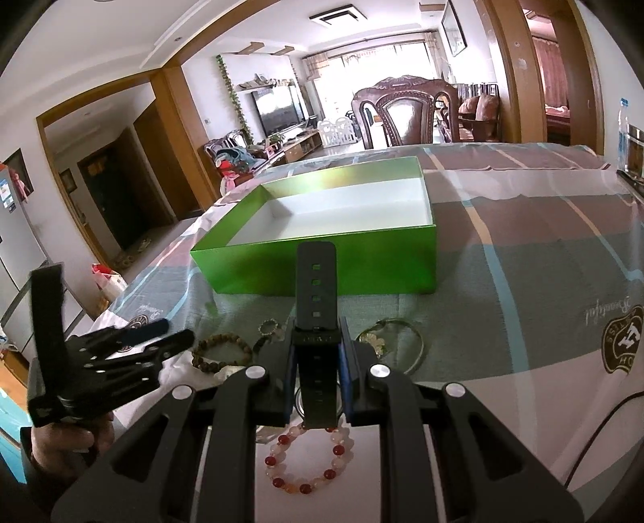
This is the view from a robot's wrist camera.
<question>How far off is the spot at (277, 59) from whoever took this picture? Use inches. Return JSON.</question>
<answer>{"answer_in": 156.9}</answer>
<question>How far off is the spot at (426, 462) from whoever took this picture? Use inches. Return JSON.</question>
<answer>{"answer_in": 1.6}</answer>
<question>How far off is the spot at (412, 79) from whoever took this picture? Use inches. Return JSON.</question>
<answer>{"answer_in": 29.2}</answer>
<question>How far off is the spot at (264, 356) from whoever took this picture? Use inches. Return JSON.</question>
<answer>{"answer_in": 3.4}</answer>
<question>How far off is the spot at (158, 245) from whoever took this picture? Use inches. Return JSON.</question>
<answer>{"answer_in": 124.2}</answer>
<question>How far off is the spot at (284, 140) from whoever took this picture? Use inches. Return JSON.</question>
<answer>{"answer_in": 160.6}</answer>
